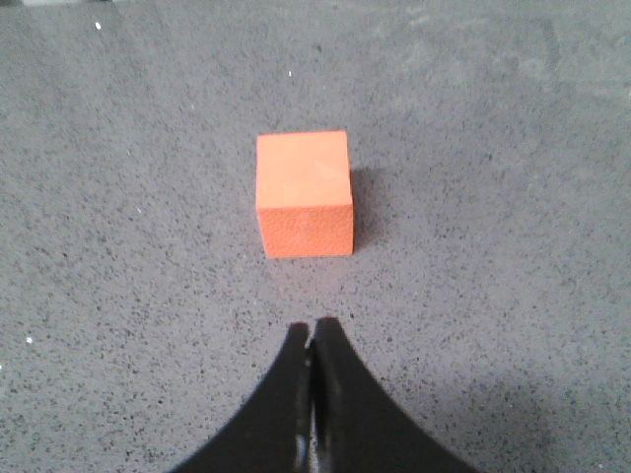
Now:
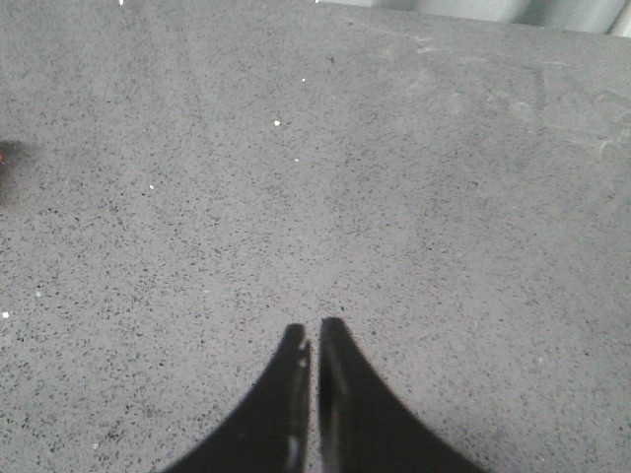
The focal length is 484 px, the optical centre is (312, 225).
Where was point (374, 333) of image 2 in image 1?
[389, 340]
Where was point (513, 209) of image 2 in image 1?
[535, 179]
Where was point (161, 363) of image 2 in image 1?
[160, 400]
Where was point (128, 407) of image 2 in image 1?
[128, 453]
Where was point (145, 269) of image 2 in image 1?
[137, 299]
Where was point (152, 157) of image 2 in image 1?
[138, 179]
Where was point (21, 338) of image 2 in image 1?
[14, 389]
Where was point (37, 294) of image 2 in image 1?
[29, 340]
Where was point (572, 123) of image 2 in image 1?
[592, 74]
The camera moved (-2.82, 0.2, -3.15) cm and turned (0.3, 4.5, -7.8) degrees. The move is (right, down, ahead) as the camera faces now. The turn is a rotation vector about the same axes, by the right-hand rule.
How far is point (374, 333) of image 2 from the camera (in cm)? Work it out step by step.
Match in image 1: (389, 340)
Lens distortion: small
Corrected for the turn = (389, 340) rotated by (-0.3, -4.5, 7.8) degrees = (334, 348)
Parallax in x = 334 − 374 = -40 px
Pixels from centre = 334 − 312 = 22 px
Depth = (focal length × move right − pixels from centre × move ahead) / parallax = (484 × (-2.82) − 22 × (-3.15)) / (-40) = (-1364.88 − (-69.3)) / (-40) = -1295.58 / (-40) = 32.4 cm
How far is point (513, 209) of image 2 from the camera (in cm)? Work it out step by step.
Match in image 1: (535, 179)
Lens distortion: small
Corrected for the turn = (535, 179) rotated by (-0.3, -4.5, 7.8) degrees = (494, 210)
Parallax in x = 494 − 513 = -19 px
Pixels from centre = 494 − 312 = 182 px
Depth = (focal length × move right − pixels from centre × move ahead) / parallax = (484 × (-2.82) − 182 × (-3.15)) / (-19) = (-1364.88 − (-573.3)) / (-19) = -791.58 / (-19) = 41.7 cm
